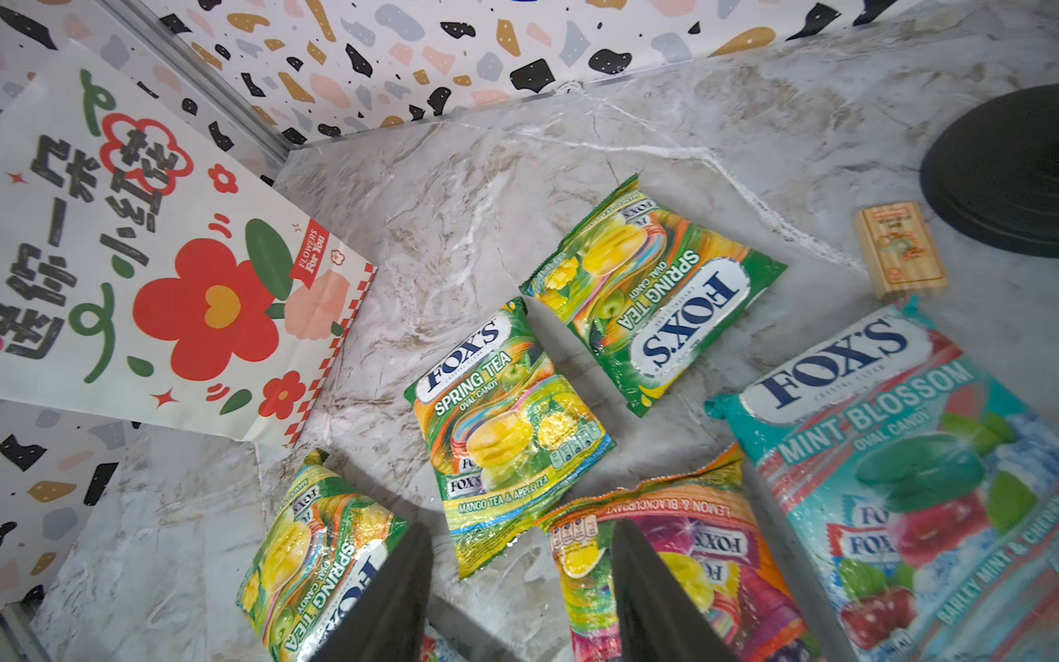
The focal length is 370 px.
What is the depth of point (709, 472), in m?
0.209
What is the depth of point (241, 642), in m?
0.320
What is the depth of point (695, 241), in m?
0.266
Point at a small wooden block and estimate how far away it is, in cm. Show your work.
Pixel: (899, 252)
Opposite edges: (885, 204), (914, 291)
Size in the image = √((914 - 885)² + (291 - 204)²) = 92 px
True size ≈ 5.9 cm
Depth = focal length · true size / size in the image = 370 · 5.9 / 92 = 23.7 cm
